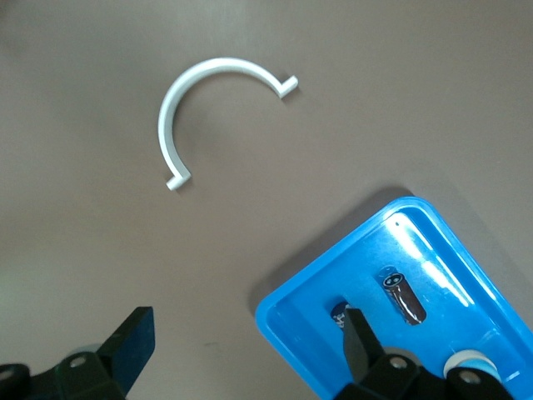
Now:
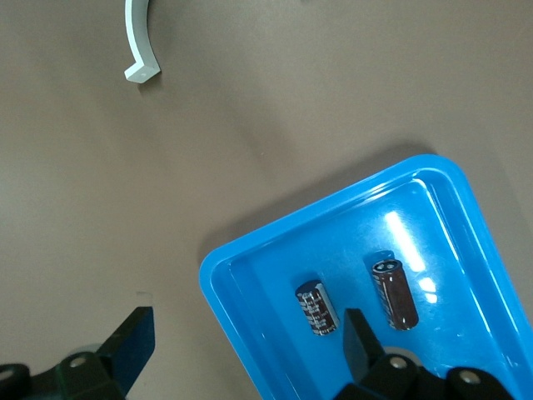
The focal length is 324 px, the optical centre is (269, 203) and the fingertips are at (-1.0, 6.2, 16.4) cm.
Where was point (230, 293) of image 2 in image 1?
[281, 328]
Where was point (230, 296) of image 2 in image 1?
[282, 330]
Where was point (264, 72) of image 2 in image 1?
[270, 160]
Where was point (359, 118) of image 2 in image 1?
[347, 177]
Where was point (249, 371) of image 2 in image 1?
[310, 385]
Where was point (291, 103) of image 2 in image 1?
[295, 178]
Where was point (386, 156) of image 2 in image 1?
[374, 201]
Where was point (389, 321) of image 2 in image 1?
[405, 320]
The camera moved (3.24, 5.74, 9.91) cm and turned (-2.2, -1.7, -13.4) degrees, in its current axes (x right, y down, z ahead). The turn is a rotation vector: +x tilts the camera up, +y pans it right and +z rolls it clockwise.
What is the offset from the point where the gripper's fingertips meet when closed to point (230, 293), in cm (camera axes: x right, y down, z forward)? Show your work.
Same point in image 1: (281, 328)
Lens distortion: small
With the camera's turn undone = (281, 328) rotated by (2.2, 1.7, 13.4) degrees = (263, 315)
Disparity in x = 263 - 230 = 33 px
Pixels from centre = 263 - 269 = -6 px
Depth = (focal length · move right - pixels from centre · move ahead) / disparity = (324 · 3.24 - (-6) · 9.91) / 33 = (1049.76 - (-59.46)) / 33 = 1109.22 / 33 = 33.6 cm
Right of the camera = (x - centre x) · depth / focal length = (230 - 269) · 33.6 / 324 = -4.0 cm
Down from the camera = (y - centre y) · depth / focal length = (293 - 203) · 33.6 / 324 = 9.3 cm
Offset = (right, down, depth) - fingertips = (-4.0, 9.3, 33.6) - (-1.0, 6.2, 16.4) = (-3.0, 3.1, 17.2) cm
Would closing now pinch that exact spot? no
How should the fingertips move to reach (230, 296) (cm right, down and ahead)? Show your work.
Same point in image 1: (282, 330)
Lens distortion: small
With the camera's turn undone = (282, 330) rotated by (2.2, 1.7, 13.4) degrees = (263, 317)
Disparity in x = 263 - 230 = 33 px
Pixels from centre = 263 - 269 = -6 px
Depth = (focal length · move right - pixels from centre · move ahead) / disparity = (324 · 3.24 - (-6) · 9.91) / 33 = (1049.76 - (-59.46)) / 33 = 1109.22 / 33 = 33.6 cm
Right of the camera = (x - centre x) · depth / focal length = (230 - 269) · 33.6 / 324 = -4.0 cm
Down from the camera = (y - centre y) · depth / focal length = (296 - 203) · 33.6 / 324 = 9.6 cm
Offset = (right, down, depth) - fingertips = (-4.0, 9.6, 33.6) - (-1.0, 6.2, 16.4) = (-3.0, 3.4, 17.2) cm
Would closing now pinch that exact spot? no
